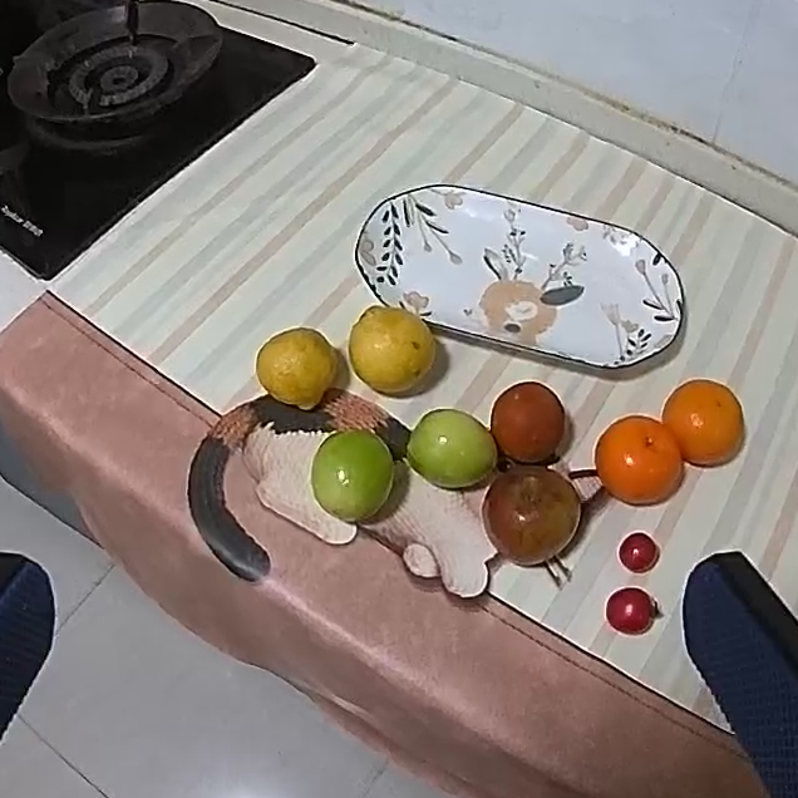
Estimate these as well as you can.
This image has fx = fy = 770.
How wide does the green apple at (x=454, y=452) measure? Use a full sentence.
The width across the green apple at (x=454, y=452) works out to 5.9cm.
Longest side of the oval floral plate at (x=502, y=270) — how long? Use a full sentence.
Measured along its longest side, the oval floral plate at (x=502, y=270) is about 28.2cm.
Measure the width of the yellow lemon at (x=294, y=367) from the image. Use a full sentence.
A gripper closing on the yellow lemon at (x=294, y=367) needs an opening of about 5.6cm.
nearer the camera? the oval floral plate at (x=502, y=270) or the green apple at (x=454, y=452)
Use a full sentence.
From the camera's viewpoint, the closer of the oval floral plate at (x=502, y=270) and the green apple at (x=454, y=452) is the green apple.
